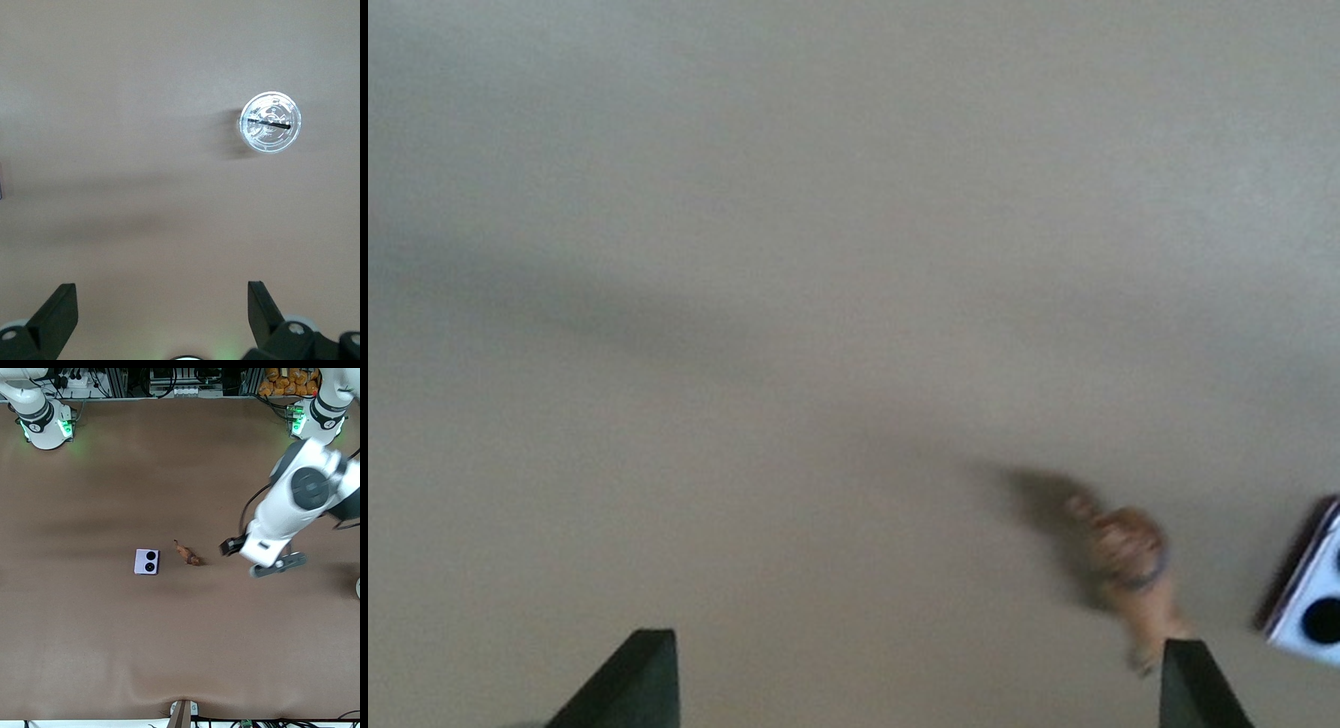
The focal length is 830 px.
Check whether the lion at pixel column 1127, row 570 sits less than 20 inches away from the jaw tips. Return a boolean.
True
